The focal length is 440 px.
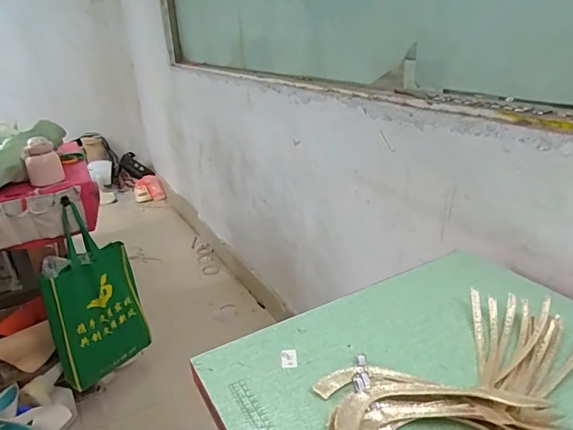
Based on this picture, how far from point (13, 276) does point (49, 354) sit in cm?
83.8

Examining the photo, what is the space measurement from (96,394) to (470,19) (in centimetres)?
156.6

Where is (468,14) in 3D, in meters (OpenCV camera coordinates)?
(0.338, -0.374, 0.851)

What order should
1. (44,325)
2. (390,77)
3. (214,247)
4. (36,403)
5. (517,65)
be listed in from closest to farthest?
(517,65) → (390,77) → (36,403) → (44,325) → (214,247)

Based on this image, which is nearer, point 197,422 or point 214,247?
point 197,422

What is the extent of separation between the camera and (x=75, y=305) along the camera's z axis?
51.26 inches

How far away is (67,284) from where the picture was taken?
1275 millimetres

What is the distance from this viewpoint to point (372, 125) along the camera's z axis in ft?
3.379

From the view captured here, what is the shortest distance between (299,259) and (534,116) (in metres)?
0.947

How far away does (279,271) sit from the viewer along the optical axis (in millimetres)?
1729

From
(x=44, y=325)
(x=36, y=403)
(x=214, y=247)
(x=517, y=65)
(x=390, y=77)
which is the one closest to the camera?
(x=517, y=65)

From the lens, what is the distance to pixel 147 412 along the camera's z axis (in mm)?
1423

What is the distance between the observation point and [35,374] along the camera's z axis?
139.3 cm

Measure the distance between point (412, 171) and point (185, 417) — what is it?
41.11 inches

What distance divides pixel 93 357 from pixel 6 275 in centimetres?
101.3

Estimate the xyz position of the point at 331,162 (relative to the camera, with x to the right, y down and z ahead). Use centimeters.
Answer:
(12.2, -14.4, 122.3)

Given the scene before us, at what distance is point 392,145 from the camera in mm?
1002

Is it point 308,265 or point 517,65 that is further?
point 308,265

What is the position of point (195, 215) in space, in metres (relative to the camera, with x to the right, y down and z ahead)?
(-0.544, 0.002, 2.607)

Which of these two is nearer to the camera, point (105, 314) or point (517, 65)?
point (517, 65)

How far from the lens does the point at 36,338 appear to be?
4.693ft

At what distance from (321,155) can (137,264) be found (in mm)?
1543

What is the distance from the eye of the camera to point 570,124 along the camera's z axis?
27.01 inches
